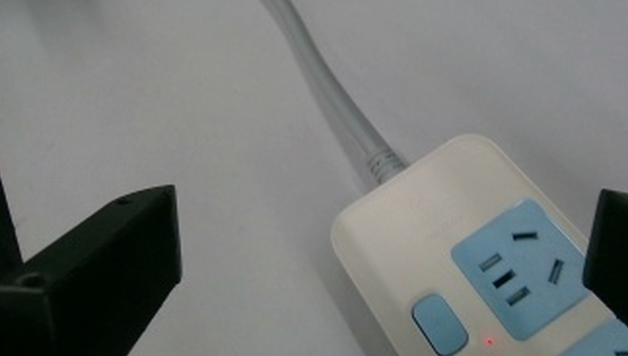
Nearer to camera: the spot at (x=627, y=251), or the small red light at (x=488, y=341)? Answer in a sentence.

Between the spot at (x=627, y=251) and the small red light at (x=488, y=341), the lens is nearest to the spot at (x=627, y=251).

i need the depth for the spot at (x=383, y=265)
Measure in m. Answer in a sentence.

Measured from the camera, the spot at (x=383, y=265) is 0.141 metres away.

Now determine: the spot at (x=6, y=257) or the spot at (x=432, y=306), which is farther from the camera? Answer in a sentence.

In terms of distance to the camera, between the spot at (x=6, y=257) and the spot at (x=432, y=306) the larger belongs to the spot at (x=6, y=257).

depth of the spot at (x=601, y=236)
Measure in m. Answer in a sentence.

The estimated depth of the spot at (x=601, y=236) from the camera is 0.082 metres.

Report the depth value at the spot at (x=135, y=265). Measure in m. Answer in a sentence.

The image puts the spot at (x=135, y=265) at a depth of 0.076 metres.

